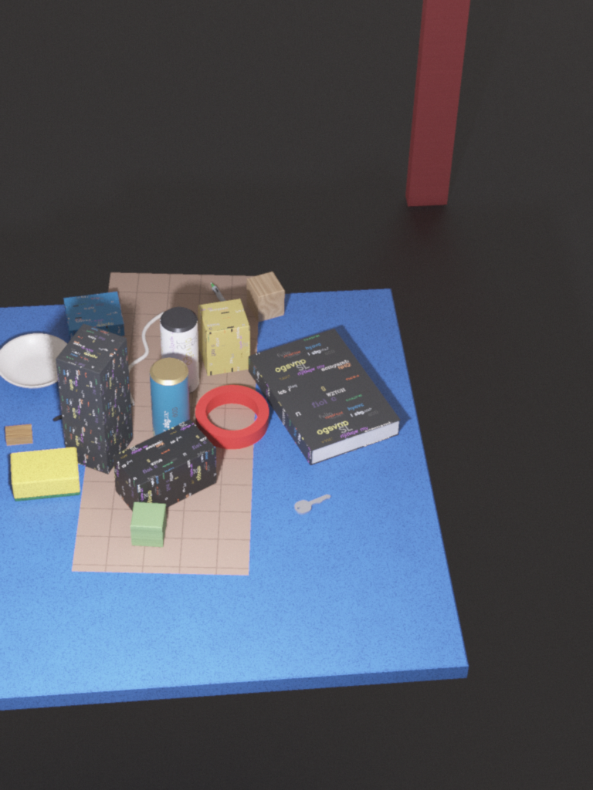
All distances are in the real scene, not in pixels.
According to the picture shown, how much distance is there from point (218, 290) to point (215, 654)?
678 millimetres

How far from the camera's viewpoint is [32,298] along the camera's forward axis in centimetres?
384.3

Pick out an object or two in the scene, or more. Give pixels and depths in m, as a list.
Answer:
- block [18,434]: 2.361 m

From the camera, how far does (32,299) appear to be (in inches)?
151.24

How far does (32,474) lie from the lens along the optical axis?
7.478 feet

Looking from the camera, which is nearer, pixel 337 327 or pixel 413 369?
pixel 337 327

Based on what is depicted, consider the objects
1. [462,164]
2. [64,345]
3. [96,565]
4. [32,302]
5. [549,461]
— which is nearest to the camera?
[96,565]

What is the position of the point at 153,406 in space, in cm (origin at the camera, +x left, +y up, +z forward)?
(19.9, -1.6, 232.3)

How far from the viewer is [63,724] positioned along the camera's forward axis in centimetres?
305.1

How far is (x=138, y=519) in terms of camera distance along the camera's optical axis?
222.1cm

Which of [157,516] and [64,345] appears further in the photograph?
[64,345]

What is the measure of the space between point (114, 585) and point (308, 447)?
0.340m

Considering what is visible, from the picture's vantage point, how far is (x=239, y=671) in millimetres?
2108

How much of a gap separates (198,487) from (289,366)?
252 mm

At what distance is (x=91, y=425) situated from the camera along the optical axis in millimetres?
2271

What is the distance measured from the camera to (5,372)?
2.448m

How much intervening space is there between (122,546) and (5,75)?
250.2 cm

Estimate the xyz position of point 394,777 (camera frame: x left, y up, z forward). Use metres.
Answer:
(-0.176, -0.684, 2.990)
